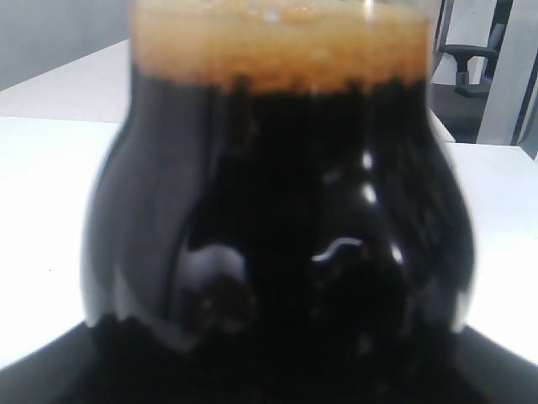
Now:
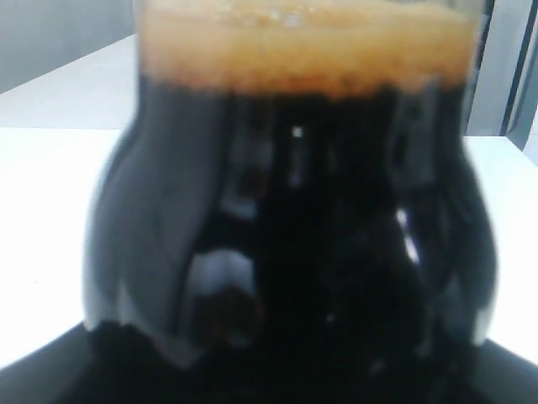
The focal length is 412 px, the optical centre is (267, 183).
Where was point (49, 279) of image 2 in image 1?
[58, 273]
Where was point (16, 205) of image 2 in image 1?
[26, 199]
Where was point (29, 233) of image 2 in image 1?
[39, 227]
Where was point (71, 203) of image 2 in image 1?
[80, 198]
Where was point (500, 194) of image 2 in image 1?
[509, 203]
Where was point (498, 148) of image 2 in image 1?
[508, 156]
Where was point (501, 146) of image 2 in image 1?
[511, 154]
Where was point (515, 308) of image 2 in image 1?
[523, 318]
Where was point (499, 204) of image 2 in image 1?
[508, 214]
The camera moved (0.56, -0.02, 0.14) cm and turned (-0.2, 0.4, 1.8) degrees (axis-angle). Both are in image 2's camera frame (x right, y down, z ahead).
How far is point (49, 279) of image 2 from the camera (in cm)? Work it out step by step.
In image 1: (58, 273)
Lens distortion: small
Without the rotation = (58, 273) rotated by (0.2, -0.4, -1.8) degrees = (57, 278)
Shift in x = 57 - 49 = 8 px, too small to triangulate
Depth ≈ 29.9 cm
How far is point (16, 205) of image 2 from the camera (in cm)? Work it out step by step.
In image 1: (26, 199)
Lens distortion: small
Without the rotation = (26, 199) rotated by (0.2, -0.4, -1.8) degrees = (23, 205)
Shift in x = 23 - 16 = 7 px, too small to triangulate
Depth ≈ 39.1 cm
